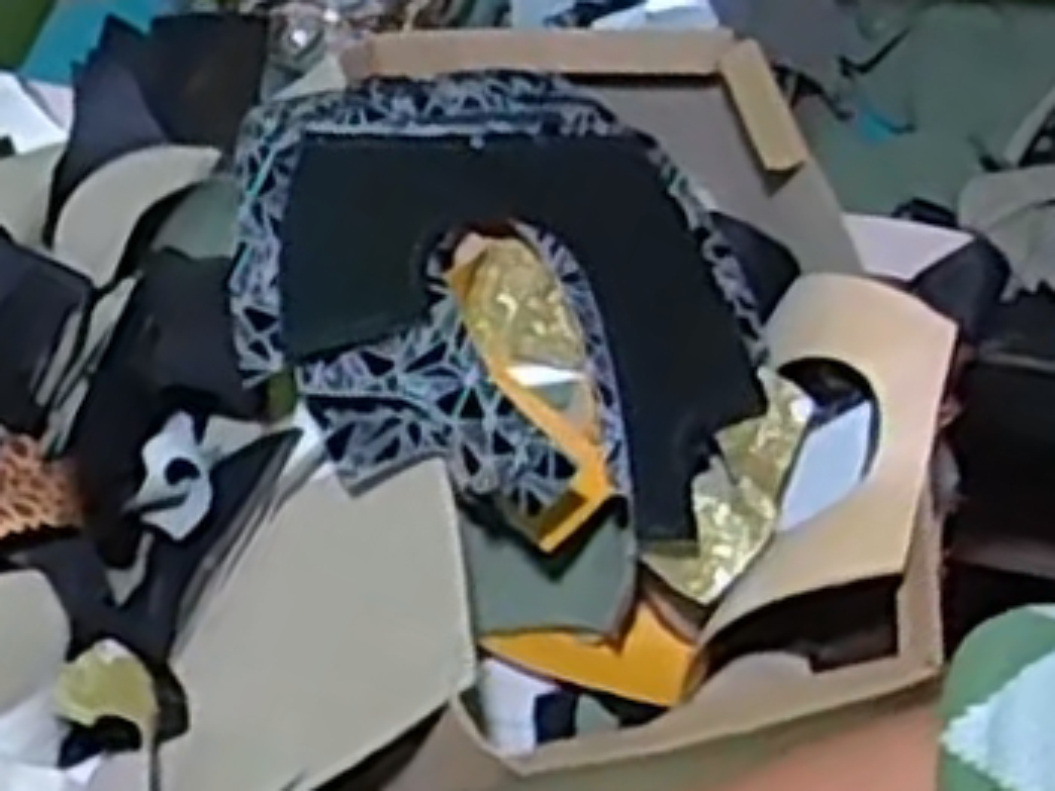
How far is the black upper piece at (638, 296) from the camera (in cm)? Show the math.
Opposite edges: (231, 306), (758, 310)
True span: about 21.3 cm
Span in pixels = sqrt((758 - 231)^2 + (310 - 306)^2) = 527 px
Focal length: about 1840 px
Depth = focal length * true span / span in pixels = 1840 * 21.3 / 527 = 74.4 cm
